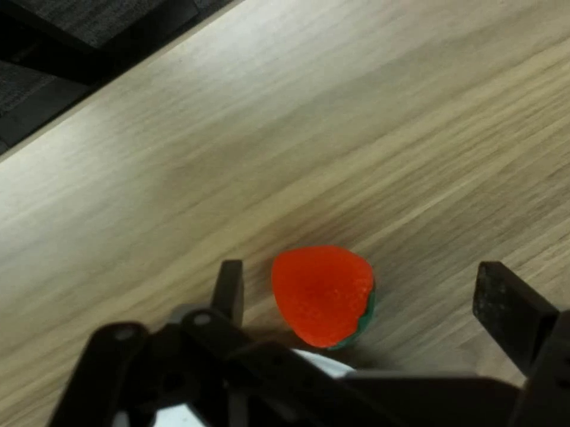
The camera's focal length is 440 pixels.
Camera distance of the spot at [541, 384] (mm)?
85 mm
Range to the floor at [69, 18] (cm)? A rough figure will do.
113 cm
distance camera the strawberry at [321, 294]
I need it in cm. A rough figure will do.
18 cm
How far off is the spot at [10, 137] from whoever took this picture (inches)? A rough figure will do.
45 in
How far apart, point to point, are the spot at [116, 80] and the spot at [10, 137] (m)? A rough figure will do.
1.16 m
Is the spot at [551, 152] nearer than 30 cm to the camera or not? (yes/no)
yes
